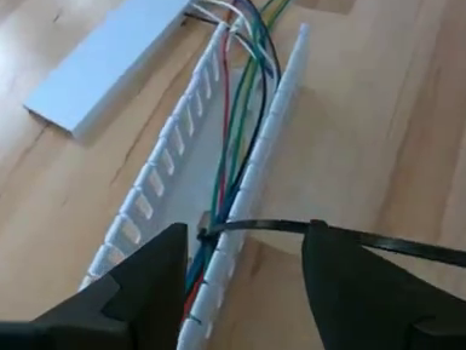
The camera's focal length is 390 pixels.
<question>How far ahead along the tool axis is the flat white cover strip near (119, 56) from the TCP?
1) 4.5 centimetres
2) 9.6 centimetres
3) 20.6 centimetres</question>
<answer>3</answer>
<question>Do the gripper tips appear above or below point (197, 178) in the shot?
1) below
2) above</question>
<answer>1</answer>
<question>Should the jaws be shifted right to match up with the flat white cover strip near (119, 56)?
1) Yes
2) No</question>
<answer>2</answer>
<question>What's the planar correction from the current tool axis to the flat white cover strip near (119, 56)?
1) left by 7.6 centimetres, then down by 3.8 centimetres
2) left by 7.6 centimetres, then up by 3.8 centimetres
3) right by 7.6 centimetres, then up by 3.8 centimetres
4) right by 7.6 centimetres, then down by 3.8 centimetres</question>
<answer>2</answer>
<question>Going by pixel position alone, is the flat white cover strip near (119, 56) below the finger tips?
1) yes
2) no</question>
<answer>2</answer>
